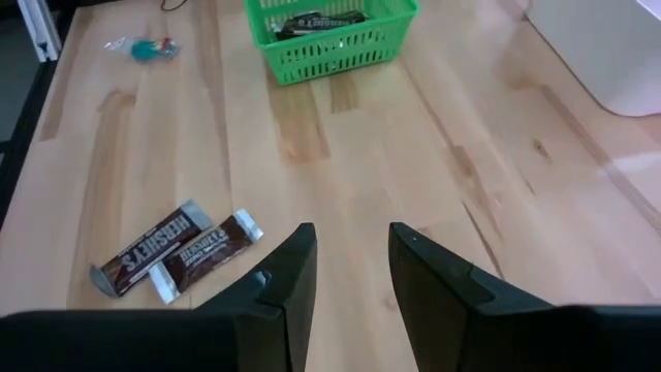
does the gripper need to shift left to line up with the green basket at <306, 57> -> Yes
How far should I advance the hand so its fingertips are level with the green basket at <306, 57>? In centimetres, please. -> 23
